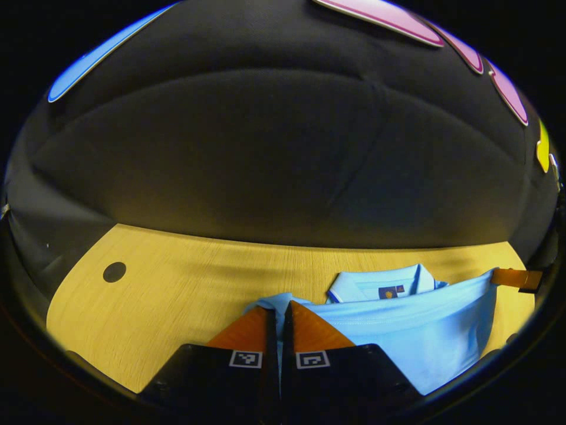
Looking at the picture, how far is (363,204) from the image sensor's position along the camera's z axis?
0.199 metres

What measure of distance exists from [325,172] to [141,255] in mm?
340

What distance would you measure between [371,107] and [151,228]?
0.401 m

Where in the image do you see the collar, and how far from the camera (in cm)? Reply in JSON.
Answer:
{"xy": [377, 283], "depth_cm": 23.2}

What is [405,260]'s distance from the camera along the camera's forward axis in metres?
0.266

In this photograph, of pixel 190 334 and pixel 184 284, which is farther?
pixel 184 284

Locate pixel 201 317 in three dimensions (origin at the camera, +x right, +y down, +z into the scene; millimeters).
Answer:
(-101, 146, 183)

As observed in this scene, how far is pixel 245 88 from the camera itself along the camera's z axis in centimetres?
11.1

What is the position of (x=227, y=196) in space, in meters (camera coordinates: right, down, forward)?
(-0.063, -0.020, 0.208)

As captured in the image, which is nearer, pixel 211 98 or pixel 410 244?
pixel 211 98

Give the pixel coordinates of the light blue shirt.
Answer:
(424, 330)

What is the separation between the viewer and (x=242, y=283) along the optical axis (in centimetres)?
23.8

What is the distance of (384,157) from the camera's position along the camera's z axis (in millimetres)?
149

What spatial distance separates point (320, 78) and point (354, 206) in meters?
0.153

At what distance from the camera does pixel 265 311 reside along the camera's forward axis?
0.373 feet

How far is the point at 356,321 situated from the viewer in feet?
0.516

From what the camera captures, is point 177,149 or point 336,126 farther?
point 177,149

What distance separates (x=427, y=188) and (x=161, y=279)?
384 mm

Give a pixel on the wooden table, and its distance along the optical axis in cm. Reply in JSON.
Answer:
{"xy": [170, 307], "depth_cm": 18.9}

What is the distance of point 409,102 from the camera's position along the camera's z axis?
0.102 meters
